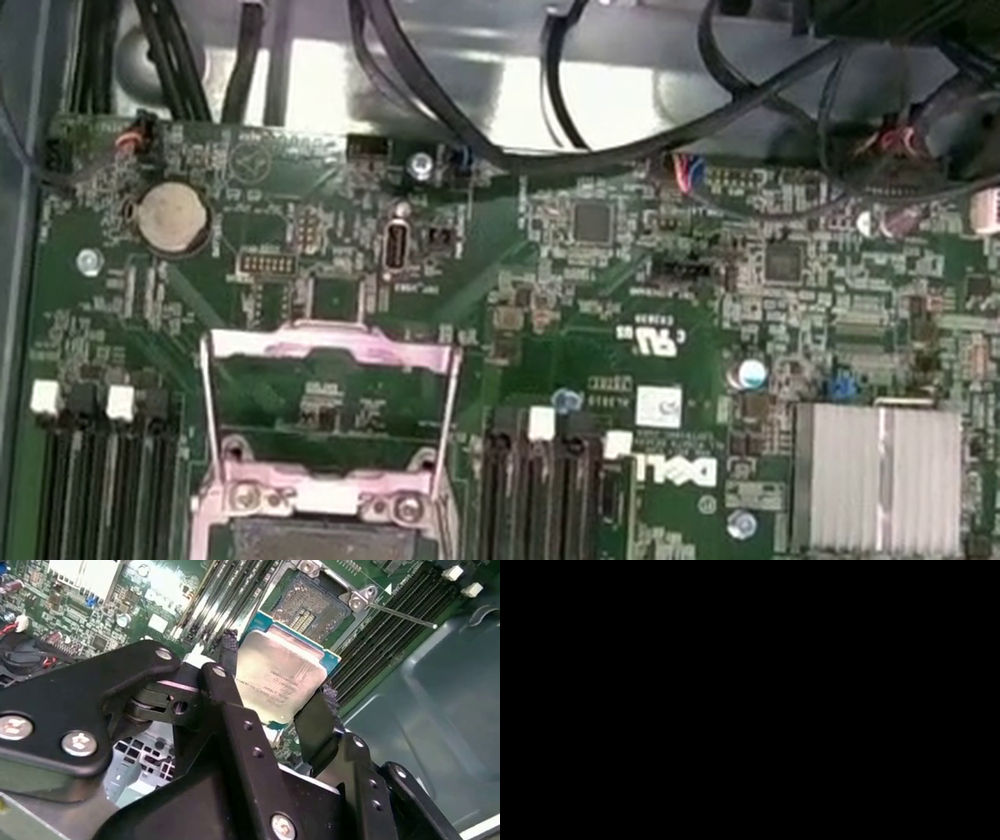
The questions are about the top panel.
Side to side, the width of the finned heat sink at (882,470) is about 5 cm.
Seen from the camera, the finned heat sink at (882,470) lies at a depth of 26 cm.
